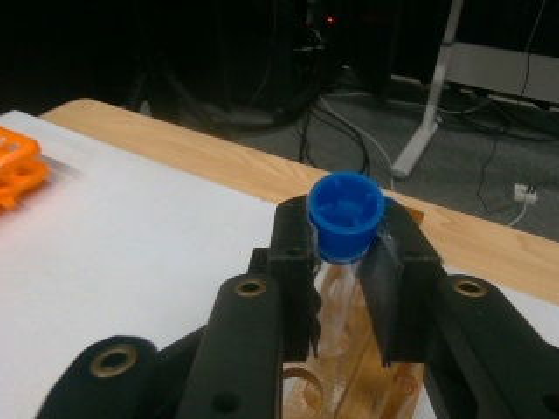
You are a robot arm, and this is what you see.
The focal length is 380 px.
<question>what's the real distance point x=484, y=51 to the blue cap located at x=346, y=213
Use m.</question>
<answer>1.544 metres.</answer>
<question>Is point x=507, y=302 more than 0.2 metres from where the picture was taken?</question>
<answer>No.</answer>
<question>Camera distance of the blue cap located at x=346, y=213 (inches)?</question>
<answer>3.5 inches.</answer>
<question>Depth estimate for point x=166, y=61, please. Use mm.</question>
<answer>1486 millimetres.</answer>
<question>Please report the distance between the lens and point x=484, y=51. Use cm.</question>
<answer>132.5 centimetres.</answer>
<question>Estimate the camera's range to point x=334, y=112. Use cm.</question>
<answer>181.2 centimetres.</answer>
